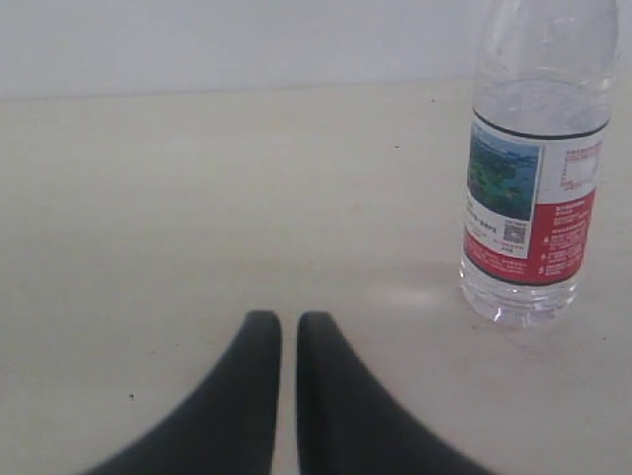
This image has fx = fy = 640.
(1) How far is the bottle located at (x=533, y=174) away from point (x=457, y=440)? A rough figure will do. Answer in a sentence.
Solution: The vector from the bottle located at (x=533, y=174) to point (x=457, y=440) has a length of 14 cm.
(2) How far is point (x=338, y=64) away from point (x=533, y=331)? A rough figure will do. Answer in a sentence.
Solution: The vector from point (x=338, y=64) to point (x=533, y=331) has a length of 40 cm.
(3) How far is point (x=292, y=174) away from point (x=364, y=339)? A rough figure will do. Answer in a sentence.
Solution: The vector from point (x=292, y=174) to point (x=364, y=339) has a length of 21 cm.
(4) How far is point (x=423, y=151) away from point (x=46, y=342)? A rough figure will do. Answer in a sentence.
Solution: The vector from point (x=423, y=151) to point (x=46, y=342) has a length of 33 cm.
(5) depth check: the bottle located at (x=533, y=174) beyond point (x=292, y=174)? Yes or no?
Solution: no
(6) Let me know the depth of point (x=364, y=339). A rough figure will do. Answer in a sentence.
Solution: Relative to the camera, point (x=364, y=339) sits at a depth of 38 cm.
